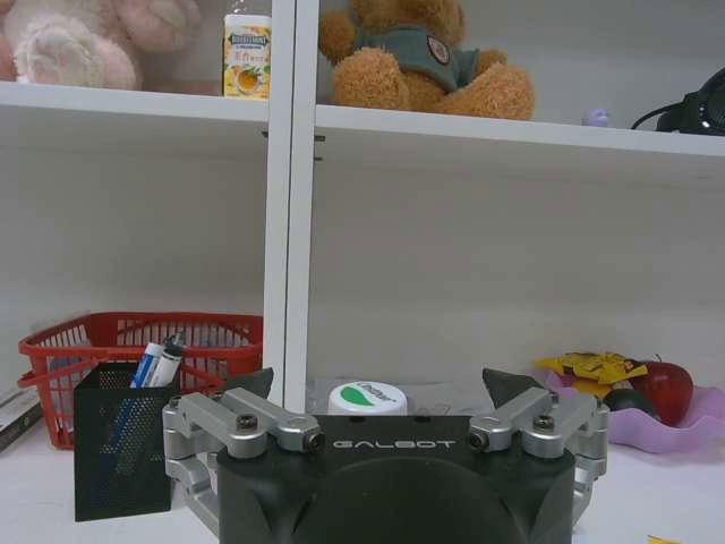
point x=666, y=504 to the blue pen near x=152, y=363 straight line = 49.6 centimeters
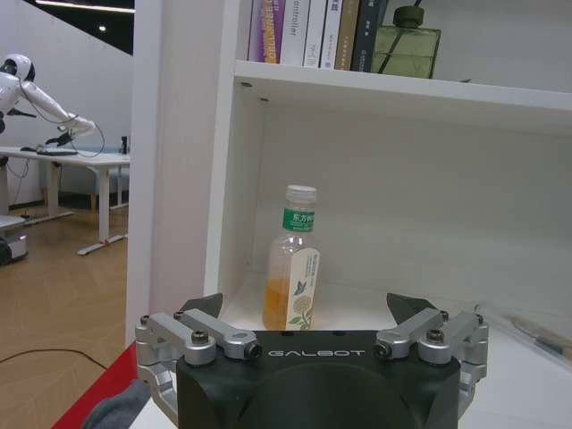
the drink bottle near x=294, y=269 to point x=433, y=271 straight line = 34.9 centimeters
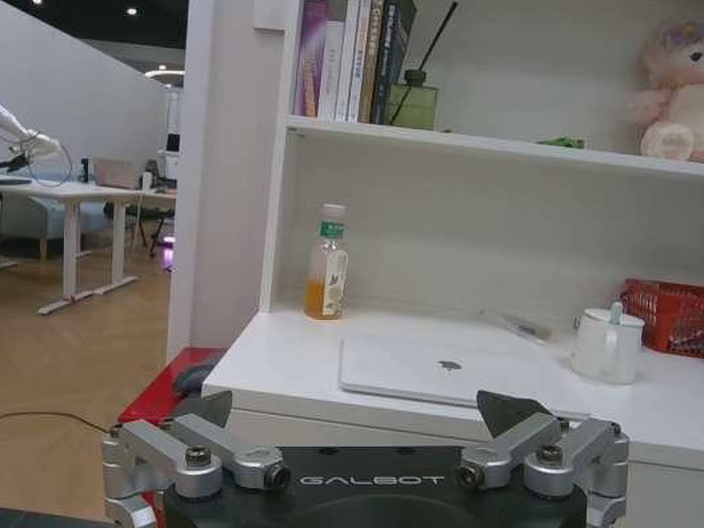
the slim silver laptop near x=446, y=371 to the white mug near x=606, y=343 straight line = 25.8 centimeters
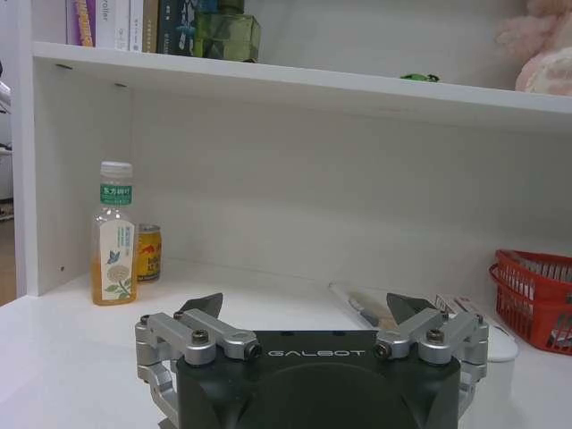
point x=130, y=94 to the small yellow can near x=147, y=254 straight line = 31.5 centimeters
